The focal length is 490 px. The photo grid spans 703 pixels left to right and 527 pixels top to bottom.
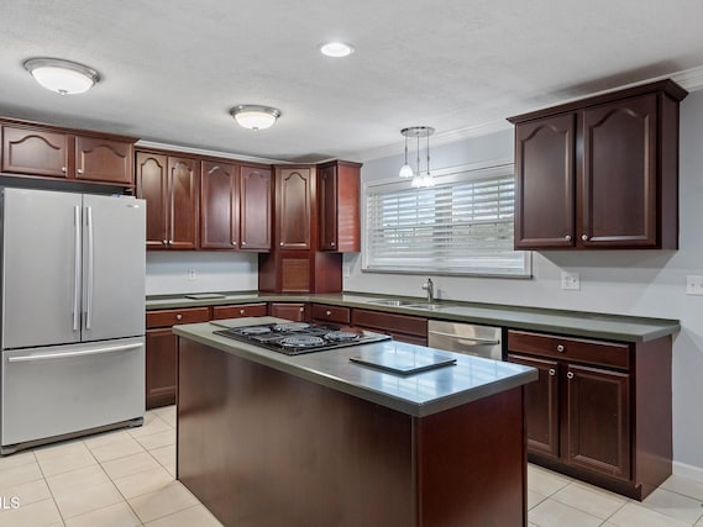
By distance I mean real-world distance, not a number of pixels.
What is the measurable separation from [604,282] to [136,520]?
3.01 metres

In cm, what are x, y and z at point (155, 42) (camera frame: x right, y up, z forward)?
(-96, 108, 238)

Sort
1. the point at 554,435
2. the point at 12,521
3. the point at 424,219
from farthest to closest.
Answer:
1. the point at 424,219
2. the point at 554,435
3. the point at 12,521

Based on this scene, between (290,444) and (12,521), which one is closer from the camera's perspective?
(290,444)

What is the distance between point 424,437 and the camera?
56.4 inches

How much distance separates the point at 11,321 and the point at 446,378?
288cm

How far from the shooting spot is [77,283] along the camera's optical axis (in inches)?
129

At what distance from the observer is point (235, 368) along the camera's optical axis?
229 cm

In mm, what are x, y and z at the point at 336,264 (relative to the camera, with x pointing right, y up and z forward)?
(-159, -13, 5210)

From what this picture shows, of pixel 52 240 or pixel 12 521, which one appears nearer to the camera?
pixel 12 521

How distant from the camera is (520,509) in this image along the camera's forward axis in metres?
1.77

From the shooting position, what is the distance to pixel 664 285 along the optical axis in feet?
9.47

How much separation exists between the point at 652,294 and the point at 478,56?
1754 mm

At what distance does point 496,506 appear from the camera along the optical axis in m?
1.67

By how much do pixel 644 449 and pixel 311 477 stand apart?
6.10ft

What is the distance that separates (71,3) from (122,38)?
33cm

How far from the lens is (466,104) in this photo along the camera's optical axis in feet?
11.0

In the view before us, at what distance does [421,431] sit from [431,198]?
3.18 m

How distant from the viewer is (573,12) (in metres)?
2.10

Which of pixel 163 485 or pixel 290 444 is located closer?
pixel 290 444

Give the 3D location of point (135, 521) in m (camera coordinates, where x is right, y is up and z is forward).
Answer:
(-1.04, -1.24, 2.34)

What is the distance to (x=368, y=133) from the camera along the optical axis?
4188 mm

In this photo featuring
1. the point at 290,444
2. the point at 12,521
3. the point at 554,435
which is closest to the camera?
the point at 290,444
